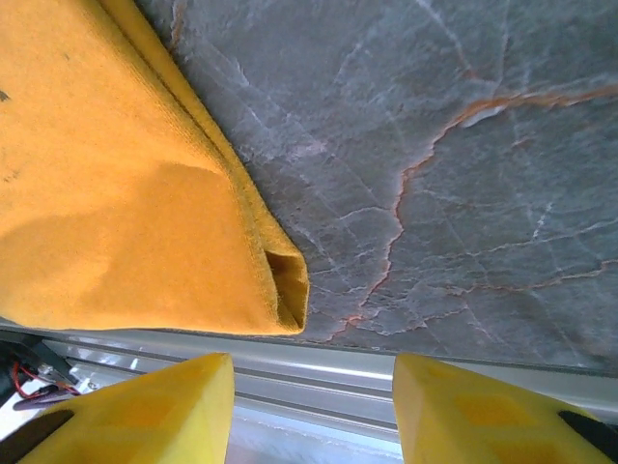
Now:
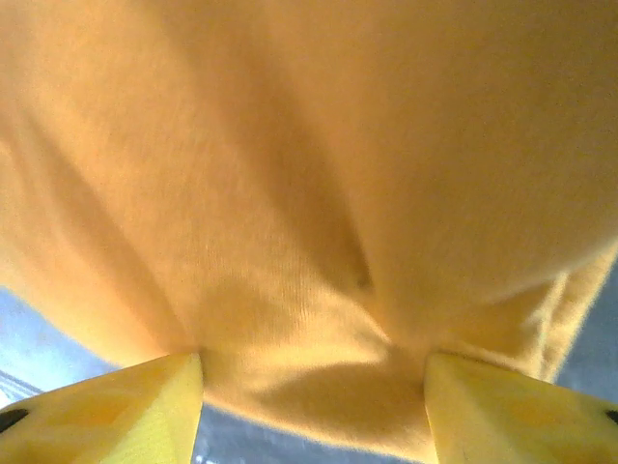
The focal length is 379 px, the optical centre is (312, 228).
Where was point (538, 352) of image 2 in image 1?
moved
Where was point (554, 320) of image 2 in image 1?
moved
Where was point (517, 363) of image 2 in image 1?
moved
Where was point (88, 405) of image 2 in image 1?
on the gripper
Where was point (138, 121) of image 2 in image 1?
out of view
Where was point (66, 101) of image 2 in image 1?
out of view
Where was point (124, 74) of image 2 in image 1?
out of view
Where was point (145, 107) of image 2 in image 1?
out of view
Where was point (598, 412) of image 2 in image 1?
on the gripper
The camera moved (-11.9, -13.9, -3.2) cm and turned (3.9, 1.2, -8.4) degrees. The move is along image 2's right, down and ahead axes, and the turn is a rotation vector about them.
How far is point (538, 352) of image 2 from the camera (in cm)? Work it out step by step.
Same point in image 1: it moved, so can't triangulate
Estimated depth ~ 8.3 cm
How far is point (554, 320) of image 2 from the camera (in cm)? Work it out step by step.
Same point in image 1: it moved, so can't triangulate
Estimated depth ~ 8.3 cm
